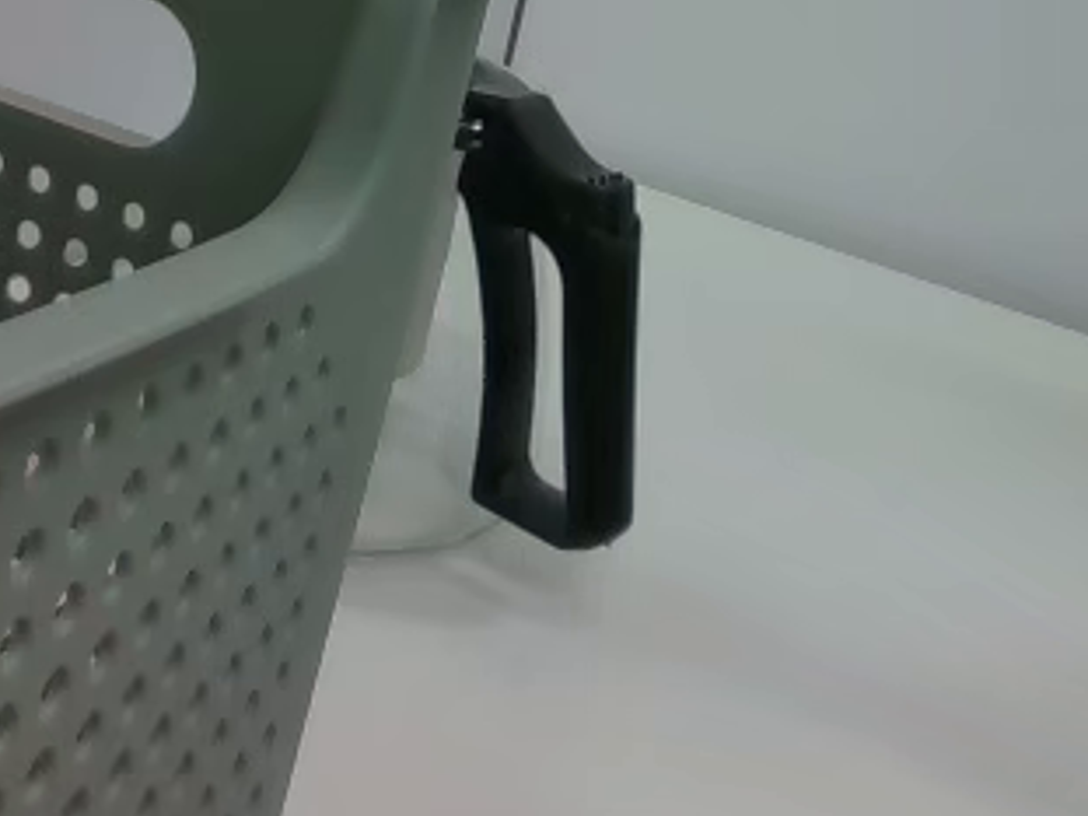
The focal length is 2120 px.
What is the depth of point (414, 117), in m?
0.272
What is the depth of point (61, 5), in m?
0.651
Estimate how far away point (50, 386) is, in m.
0.200
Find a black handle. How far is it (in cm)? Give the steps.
Location: (526, 173)
Edges: (549, 103), (549, 544)
Size in pixels = 544 - 103 = 441 px
Actual size ≈ 10.9 cm
Distance from the camera = focal length · actual size / size in pixels = 2120 · 10.9 / 441 = 52.4 cm
